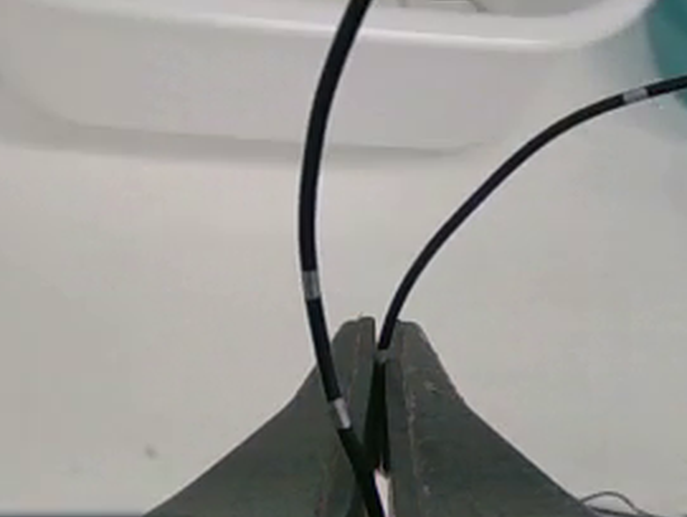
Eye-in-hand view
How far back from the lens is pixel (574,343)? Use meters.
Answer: Pixel (574,343) has a depth from the camera of 0.525 meters.
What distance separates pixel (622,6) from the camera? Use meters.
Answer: From where the picture was taken, pixel (622,6) is about 0.439 meters away.
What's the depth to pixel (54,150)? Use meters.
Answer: Pixel (54,150) is at a depth of 0.517 meters.
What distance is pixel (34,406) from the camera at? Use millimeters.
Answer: The estimated depth of pixel (34,406) from the camera is 461 millimeters.
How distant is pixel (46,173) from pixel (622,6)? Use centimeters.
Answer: The distance from pixel (622,6) to pixel (46,173) is 29.3 centimeters.
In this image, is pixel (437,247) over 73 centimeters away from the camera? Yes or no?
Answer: no
